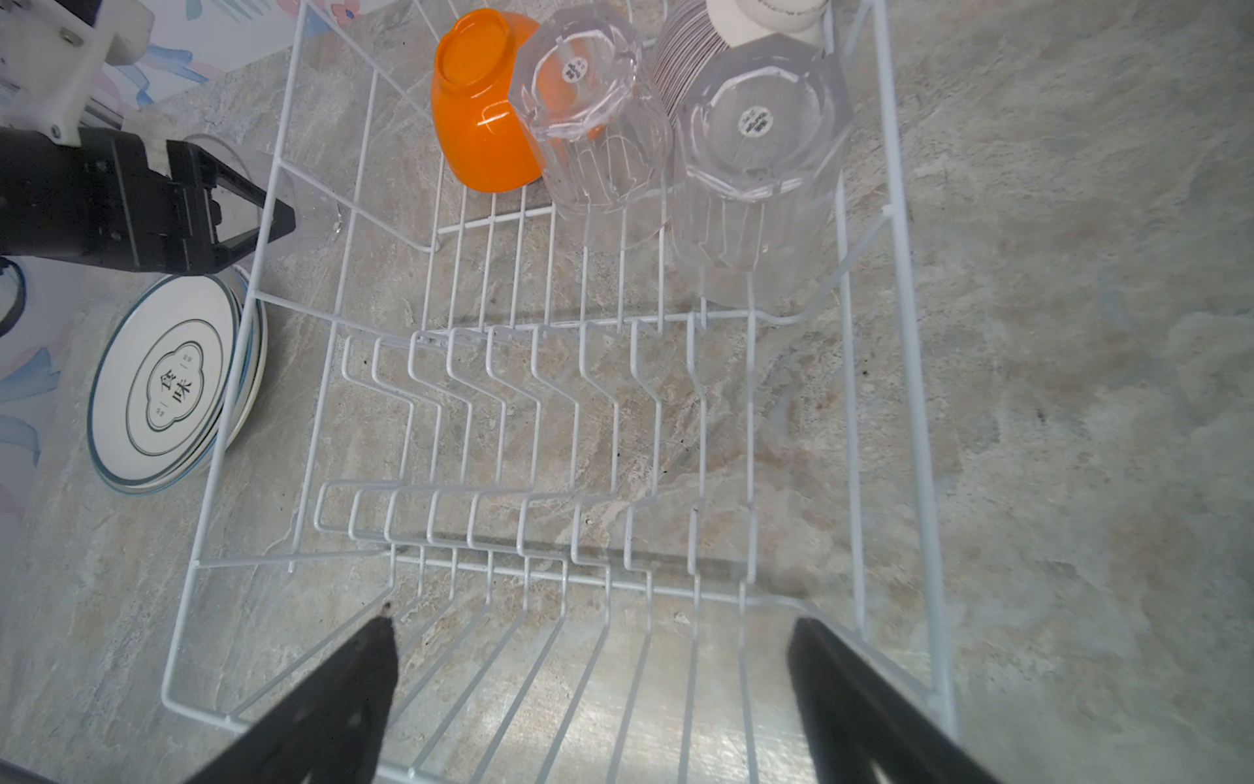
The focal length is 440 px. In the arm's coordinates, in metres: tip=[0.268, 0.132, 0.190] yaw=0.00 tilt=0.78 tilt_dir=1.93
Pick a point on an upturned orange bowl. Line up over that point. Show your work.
Upturned orange bowl: at (482, 136)
Spot straight below the gripper: (688, 560)
Offset right in the image ≈ -0.113 m
Offset up in the image ≈ 0.253 m
Image right, in the arm's axes = (cos(yaw), sin(yaw)) = (cos(0.00), sin(0.00)) = (1.000, 0.000)
Image up, in the arm's axes = (-sin(yaw), cos(yaw)) = (0.000, 1.000)
Move = offset right · image right + offset up · image up = -0.113 · (1.000, 0.000) + 0.253 · (0.000, 1.000) = (-0.113, 0.253) m
Target = tip + move = (0.268, 0.132) + (-0.113, 0.253) = (0.155, 0.385) m
Distance to move = √((-0.113)² + 0.253²) = 0.277 m
Lined up before moving (within 0.02 m)? 0.277 ≥ 0.02, so no
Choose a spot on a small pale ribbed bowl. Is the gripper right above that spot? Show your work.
Small pale ribbed bowl: at (684, 61)
Spot straight below the gripper: (688, 560)
Offset right in the image ≈ 0.021 m
Offset up in the image ≈ 0.251 m
Image right, in the arm's axes = (cos(yaw), sin(yaw)) = (cos(0.00), sin(0.00)) = (1.000, 0.000)
Image up, in the arm's axes = (-sin(yaw), cos(yaw)) = (0.000, 1.000)
Move = offset right · image right + offset up · image up = 0.021 · (1.000, 0.000) + 0.251 · (0.000, 1.000) = (0.021, 0.251) m
Target = tip + move = (0.268, 0.132) + (0.021, 0.251) = (0.289, 0.383) m
Distance to move = √(0.021² + 0.251²) = 0.252 m
Lined up (within 0.02 m)? 0.252 ≥ 0.02, so no
